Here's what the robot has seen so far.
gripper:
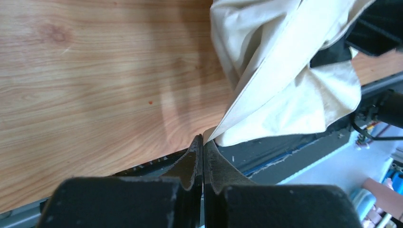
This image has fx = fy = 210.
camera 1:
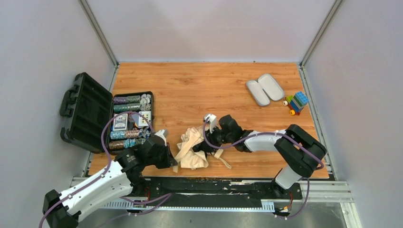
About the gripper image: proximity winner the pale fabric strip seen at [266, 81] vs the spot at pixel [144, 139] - the pale fabric strip seen at [266, 81]
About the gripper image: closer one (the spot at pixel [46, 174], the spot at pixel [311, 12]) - the spot at pixel [311, 12]
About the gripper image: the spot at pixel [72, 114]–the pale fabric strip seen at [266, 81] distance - 0.133 m
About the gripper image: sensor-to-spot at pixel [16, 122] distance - 0.130 m
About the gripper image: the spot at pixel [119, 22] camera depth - 0.137 m
